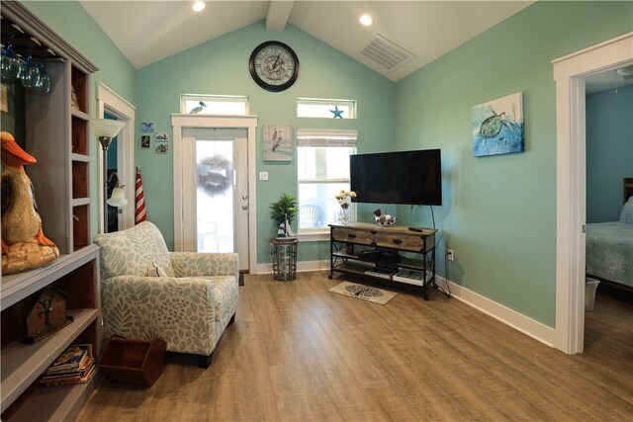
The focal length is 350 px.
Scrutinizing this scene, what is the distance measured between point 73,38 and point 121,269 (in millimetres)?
1623

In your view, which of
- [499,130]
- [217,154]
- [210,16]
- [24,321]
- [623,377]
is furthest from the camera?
[217,154]

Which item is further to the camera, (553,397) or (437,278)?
(437,278)

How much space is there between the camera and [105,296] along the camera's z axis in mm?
2225

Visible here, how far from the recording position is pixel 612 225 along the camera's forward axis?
14.0 feet

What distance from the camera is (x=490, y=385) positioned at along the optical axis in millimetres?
2021

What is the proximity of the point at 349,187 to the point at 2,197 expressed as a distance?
12.2 feet

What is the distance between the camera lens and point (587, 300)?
10.4ft

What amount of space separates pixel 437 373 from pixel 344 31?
145 inches

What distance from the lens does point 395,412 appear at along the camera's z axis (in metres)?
1.79

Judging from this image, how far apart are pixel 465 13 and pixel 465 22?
0.10 metres

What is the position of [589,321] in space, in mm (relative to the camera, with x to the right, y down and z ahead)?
(2343, 949, 2969)

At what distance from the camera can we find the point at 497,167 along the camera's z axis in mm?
3018

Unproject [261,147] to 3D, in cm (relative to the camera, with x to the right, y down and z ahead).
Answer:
(-70, -80, 439)

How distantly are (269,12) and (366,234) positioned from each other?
9.04 feet

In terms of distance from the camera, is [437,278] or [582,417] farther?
[437,278]

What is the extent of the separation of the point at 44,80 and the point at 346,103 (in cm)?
361

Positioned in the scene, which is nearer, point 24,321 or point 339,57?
point 24,321

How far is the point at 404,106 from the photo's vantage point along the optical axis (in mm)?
4543

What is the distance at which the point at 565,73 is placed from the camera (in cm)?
236

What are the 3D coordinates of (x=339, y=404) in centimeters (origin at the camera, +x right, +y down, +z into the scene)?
(12, 104, 186)

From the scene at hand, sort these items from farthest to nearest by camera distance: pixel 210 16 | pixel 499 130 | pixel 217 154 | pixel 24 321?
pixel 217 154 > pixel 210 16 > pixel 499 130 > pixel 24 321

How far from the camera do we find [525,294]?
277cm
